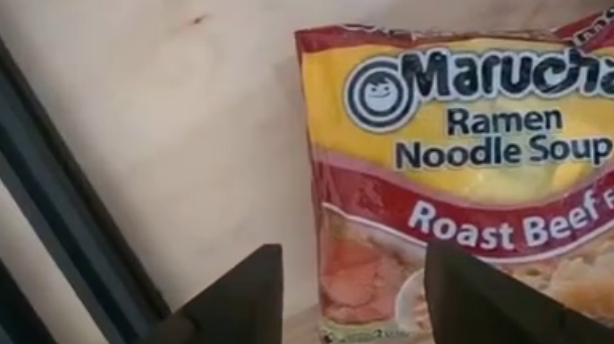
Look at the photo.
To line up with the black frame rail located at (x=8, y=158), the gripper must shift left.
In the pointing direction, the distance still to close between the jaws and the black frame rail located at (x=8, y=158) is 8.9 centimetres.
